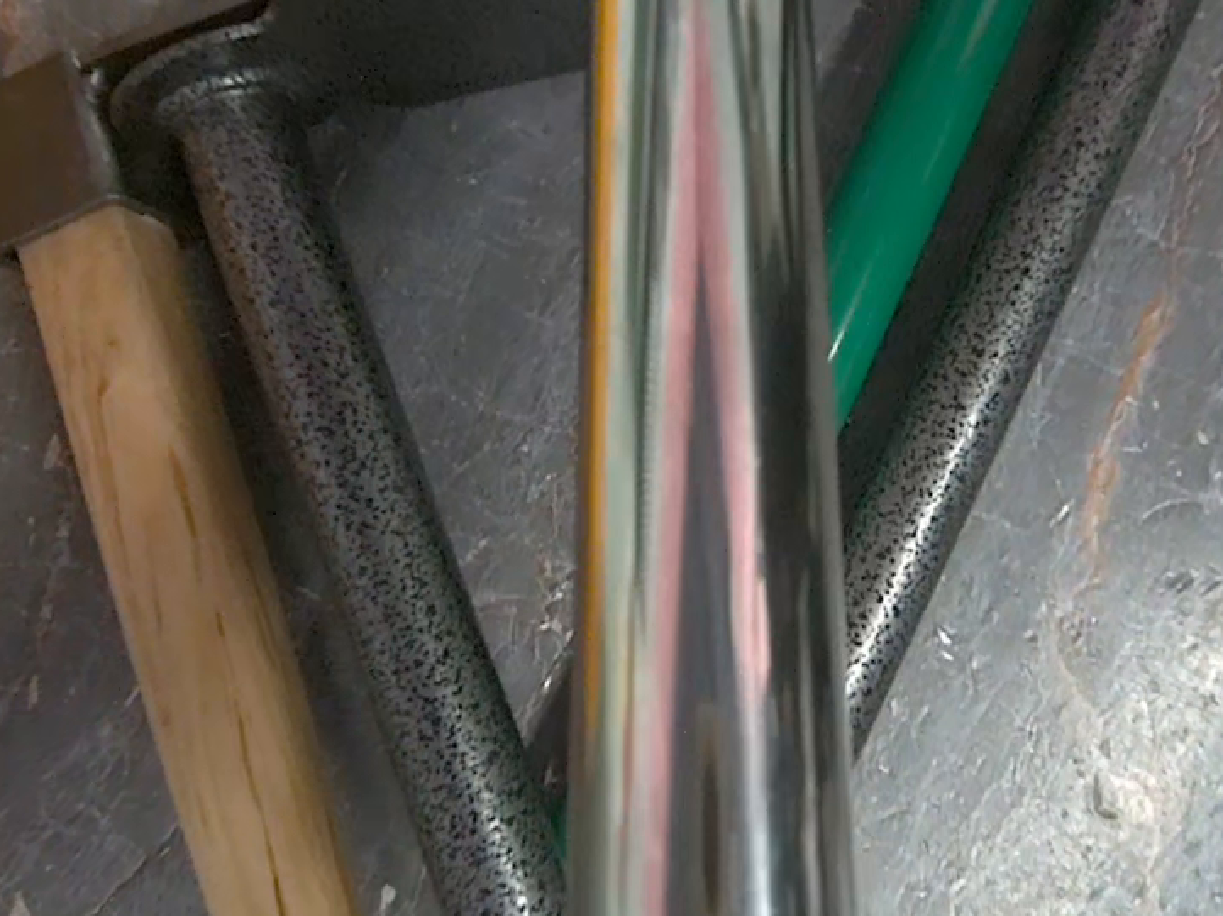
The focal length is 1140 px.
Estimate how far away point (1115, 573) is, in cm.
24.6
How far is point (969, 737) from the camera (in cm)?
24.3
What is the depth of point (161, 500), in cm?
21.0
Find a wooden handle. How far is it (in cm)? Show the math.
Pixel: (165, 490)
Opposite edges: (164, 769), (312, 726)
Size in the image = √((312 − 164)² + (769 − 726)²) = 154 px
True size ≈ 2.6 cm
Depth = focal length × true size / size in the image = 1140 × 2.6 / 154 = 19.2 cm
